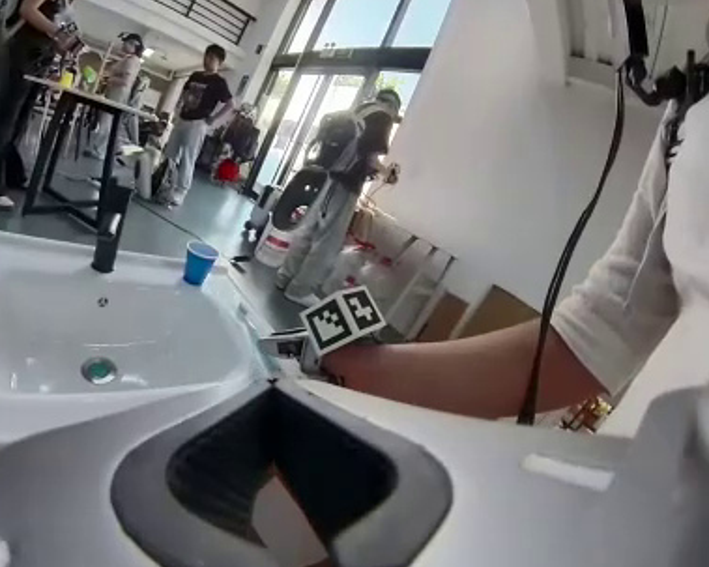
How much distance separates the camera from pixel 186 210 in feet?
7.377

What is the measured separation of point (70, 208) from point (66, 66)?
2.776ft

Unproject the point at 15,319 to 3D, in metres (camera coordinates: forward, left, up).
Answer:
(0.217, 0.457, -0.074)

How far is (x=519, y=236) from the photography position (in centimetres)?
207.8

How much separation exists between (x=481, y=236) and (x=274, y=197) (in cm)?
180.4

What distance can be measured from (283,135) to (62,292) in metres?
4.312

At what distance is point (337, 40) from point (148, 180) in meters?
3.499

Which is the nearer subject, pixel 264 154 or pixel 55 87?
pixel 55 87

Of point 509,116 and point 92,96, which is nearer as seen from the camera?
point 92,96

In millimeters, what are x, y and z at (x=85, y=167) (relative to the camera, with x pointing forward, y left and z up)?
(1708, 2473, 1053)

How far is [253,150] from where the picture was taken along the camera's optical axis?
3.950 m

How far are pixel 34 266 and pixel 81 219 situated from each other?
140.0cm

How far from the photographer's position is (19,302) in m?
0.229

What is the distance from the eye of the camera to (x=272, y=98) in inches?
158.36

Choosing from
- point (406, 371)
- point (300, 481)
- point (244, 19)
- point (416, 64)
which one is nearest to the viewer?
point (300, 481)

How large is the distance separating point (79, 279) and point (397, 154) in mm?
2723

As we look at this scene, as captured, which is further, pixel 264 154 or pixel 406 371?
pixel 264 154

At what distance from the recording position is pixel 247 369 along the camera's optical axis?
422 millimetres

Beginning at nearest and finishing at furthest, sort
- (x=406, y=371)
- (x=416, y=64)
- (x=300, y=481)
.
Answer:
(x=300, y=481) < (x=406, y=371) < (x=416, y=64)

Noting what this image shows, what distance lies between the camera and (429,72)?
93.92 inches

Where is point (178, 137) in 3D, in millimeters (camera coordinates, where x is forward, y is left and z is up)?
(1928, 1492, 1282)

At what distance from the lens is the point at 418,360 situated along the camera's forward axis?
35.7cm

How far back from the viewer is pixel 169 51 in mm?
3579
